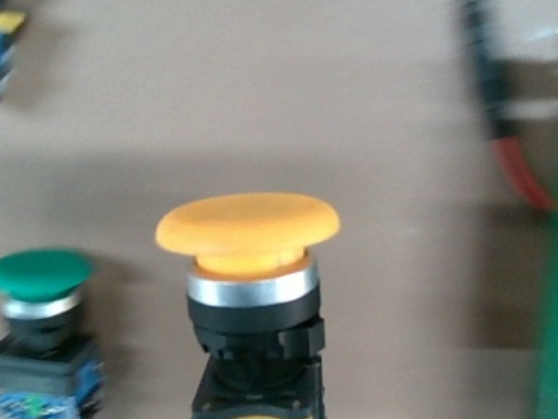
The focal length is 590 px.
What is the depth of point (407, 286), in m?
0.25
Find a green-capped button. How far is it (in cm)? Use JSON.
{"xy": [35, 277], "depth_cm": 23.0}
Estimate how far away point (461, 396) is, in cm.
25.7
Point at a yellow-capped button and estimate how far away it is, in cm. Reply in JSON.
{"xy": [240, 236], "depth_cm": 11.2}
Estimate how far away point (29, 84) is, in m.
0.23
